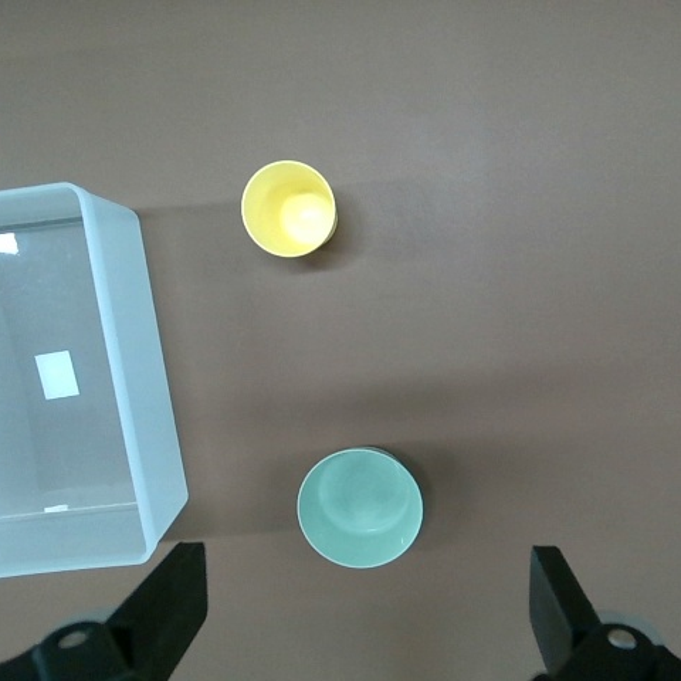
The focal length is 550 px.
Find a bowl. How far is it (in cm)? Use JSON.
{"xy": [359, 497], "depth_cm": 57.0}
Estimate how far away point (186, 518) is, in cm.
57.8
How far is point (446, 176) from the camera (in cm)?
52.1
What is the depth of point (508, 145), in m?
0.515
